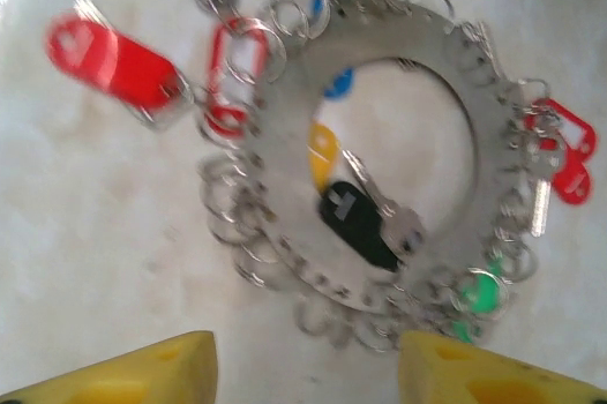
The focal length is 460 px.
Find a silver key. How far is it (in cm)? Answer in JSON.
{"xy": [402, 229], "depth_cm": 20.2}
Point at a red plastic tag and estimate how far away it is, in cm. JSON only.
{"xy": [87, 50], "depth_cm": 16.4}
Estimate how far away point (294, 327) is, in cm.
18.7
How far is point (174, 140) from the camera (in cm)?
17.5
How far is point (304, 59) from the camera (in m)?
0.192
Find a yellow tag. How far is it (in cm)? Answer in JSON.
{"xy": [322, 142], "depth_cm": 19.5}
